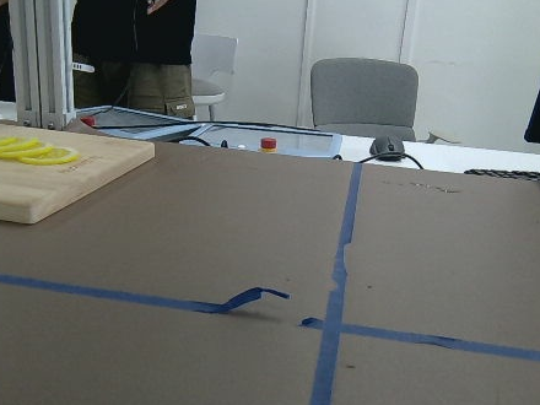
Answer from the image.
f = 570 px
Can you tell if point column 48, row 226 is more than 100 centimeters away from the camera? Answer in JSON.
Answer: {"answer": false}
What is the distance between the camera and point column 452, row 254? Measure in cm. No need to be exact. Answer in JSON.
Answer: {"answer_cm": 44}
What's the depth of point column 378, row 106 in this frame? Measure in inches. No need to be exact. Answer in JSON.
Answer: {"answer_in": 87}
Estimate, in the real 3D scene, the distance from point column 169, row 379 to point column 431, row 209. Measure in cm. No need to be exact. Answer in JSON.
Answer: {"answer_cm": 35}
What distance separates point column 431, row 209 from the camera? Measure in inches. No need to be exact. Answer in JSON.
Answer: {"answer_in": 22}
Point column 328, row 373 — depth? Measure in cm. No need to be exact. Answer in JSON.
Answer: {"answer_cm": 28}
